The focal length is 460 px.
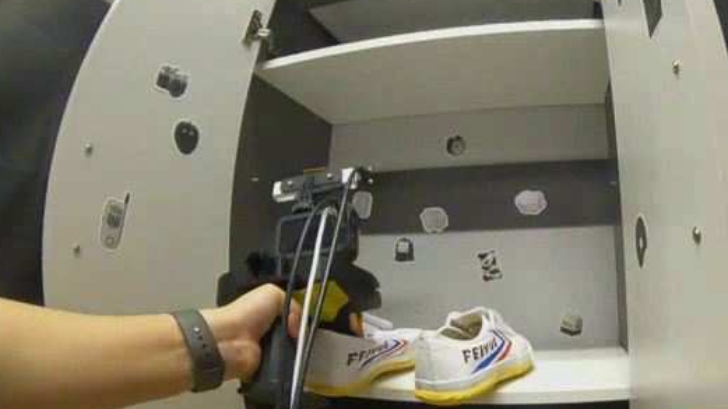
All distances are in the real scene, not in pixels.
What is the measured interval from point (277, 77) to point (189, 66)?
0.186 meters

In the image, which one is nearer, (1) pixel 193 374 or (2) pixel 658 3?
(2) pixel 658 3

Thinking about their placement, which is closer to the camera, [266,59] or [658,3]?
[658,3]

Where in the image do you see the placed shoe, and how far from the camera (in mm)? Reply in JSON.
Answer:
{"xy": [478, 360], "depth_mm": 381}

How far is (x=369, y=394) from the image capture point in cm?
42.9

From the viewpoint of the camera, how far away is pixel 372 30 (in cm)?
80.3

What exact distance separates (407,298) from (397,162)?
10.44 inches

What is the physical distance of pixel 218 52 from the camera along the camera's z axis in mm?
548

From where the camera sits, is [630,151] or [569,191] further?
[569,191]

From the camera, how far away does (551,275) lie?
639mm

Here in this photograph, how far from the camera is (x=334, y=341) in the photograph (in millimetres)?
418

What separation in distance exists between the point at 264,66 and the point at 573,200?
0.541 metres

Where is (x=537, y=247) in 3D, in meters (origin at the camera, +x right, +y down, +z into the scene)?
(0.270, 0.078, 0.657)

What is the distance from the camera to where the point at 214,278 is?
1.751 feet

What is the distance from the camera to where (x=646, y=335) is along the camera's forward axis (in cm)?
27.1

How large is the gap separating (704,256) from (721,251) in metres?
0.021

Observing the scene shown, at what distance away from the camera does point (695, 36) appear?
15.0cm

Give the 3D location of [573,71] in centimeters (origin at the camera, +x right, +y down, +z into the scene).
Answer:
(29.0, -22.8, 57.4)

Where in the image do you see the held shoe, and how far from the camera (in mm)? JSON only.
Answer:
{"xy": [368, 358], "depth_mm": 446}
